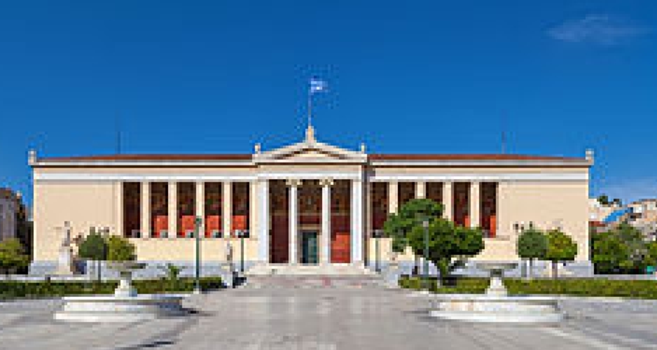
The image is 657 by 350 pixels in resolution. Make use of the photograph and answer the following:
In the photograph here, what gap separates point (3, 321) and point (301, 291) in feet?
79.4

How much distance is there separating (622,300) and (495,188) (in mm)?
41324

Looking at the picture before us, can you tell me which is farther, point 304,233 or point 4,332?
point 304,233

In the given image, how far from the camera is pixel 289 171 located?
7231 cm

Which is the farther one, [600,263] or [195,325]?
[600,263]

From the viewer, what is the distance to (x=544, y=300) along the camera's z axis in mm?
21238

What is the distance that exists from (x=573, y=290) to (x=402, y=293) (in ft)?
29.0

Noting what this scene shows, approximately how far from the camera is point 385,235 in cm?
7225

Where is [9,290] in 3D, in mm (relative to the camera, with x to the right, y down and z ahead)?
(-15283, 5532, 37283)

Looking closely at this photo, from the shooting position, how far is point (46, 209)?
7367 centimetres

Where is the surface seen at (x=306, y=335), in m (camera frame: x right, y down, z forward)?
(-0.50, 3.57, 17.47)

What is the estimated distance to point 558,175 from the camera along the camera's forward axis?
7469 centimetres

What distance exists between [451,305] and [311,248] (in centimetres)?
5501

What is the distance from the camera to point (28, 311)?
27078 mm

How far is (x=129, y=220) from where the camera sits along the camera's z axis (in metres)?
76.5

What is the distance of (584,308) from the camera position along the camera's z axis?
29.4 meters

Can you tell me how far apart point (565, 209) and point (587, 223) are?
2394 millimetres

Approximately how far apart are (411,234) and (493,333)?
113 feet

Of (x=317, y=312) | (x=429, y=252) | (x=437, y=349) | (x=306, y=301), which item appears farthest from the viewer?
(x=429, y=252)

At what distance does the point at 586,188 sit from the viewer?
74.9 meters

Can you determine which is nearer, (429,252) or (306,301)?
(306,301)

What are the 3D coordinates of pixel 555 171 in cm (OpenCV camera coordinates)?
(2141, -33, 7468)

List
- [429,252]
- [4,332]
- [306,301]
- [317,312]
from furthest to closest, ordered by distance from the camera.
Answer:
1. [429,252]
2. [306,301]
3. [317,312]
4. [4,332]
